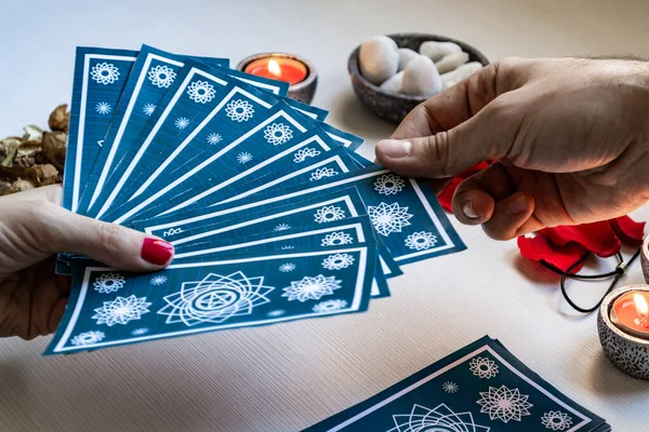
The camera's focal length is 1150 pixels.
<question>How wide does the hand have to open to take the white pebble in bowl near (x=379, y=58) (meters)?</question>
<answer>About 0.026 m.</answer>
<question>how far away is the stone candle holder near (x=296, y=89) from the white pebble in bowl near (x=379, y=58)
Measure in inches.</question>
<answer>About 2.2 in.</answer>
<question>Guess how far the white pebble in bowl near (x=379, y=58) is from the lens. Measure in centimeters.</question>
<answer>About 72.9 cm.</answer>
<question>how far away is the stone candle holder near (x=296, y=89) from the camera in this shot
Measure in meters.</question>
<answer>About 0.721 m.</answer>
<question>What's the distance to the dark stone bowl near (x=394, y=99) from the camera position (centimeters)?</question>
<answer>About 71.2 cm.</answer>
